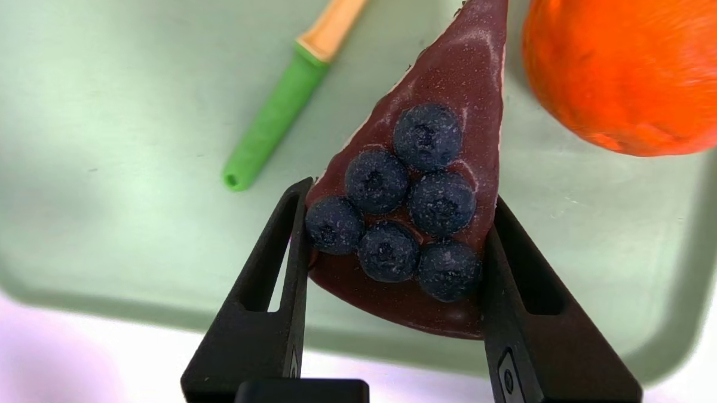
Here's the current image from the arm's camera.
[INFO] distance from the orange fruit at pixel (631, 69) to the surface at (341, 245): 8.2 cm
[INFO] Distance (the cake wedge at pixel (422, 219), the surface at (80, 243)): 21.8 cm
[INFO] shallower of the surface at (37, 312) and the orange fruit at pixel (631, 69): the orange fruit at pixel (631, 69)
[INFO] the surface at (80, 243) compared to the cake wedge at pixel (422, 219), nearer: the cake wedge at pixel (422, 219)
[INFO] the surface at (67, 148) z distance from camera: 20.8 cm
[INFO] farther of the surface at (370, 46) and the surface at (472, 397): the surface at (472, 397)
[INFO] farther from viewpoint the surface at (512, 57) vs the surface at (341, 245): the surface at (512, 57)
